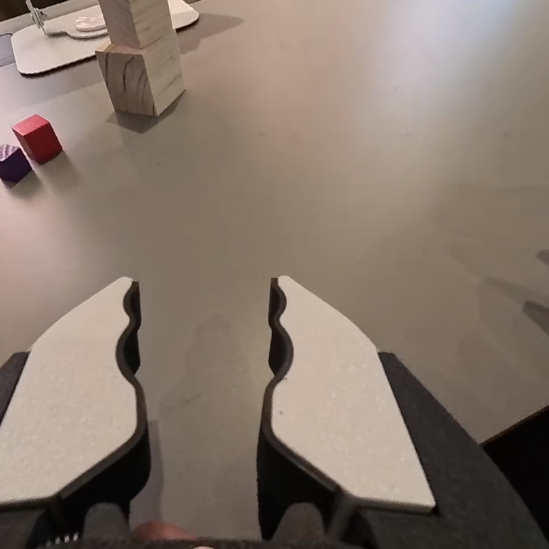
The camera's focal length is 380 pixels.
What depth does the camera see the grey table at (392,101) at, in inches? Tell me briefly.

About 13.3 inches.

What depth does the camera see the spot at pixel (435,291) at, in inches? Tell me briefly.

The spot at pixel (435,291) sits about 8.4 inches away.

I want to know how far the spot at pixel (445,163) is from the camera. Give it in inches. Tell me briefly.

It's roughly 11.2 inches from the lens.

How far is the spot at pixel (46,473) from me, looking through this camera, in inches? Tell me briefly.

That's 2.2 inches.

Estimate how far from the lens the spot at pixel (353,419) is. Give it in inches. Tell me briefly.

Depth: 3.0 inches.

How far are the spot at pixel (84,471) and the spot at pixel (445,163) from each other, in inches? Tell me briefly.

About 11.2 inches apart.

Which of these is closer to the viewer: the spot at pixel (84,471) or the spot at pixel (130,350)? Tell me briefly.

That would be the spot at pixel (84,471).

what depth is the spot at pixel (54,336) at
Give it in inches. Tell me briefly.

That's 3.4 inches.

